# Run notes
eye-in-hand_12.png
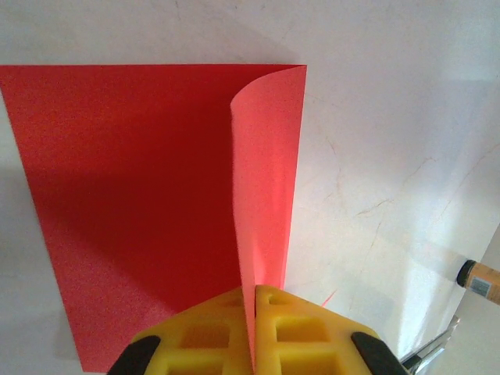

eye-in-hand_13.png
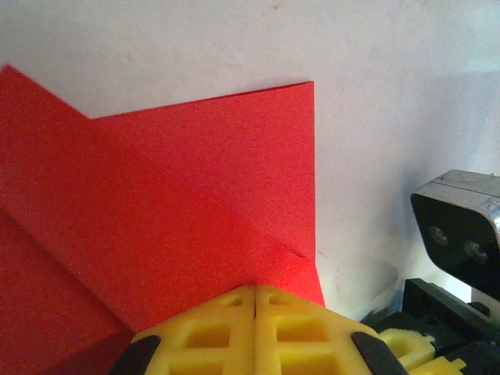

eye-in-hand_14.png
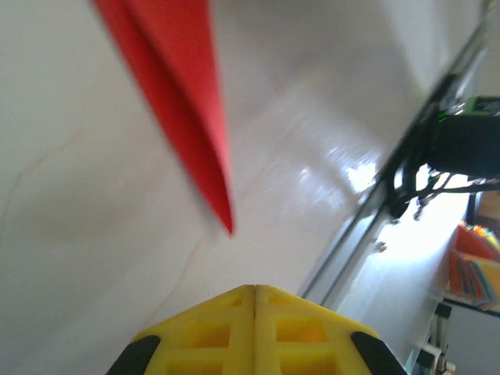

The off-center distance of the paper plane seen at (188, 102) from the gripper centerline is 0.024 m to the left.
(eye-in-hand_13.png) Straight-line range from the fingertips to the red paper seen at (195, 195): 0.043 m.
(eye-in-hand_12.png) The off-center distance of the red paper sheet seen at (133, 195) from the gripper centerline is 0.039 m to the left.
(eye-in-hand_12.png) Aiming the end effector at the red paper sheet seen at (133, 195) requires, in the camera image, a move up.
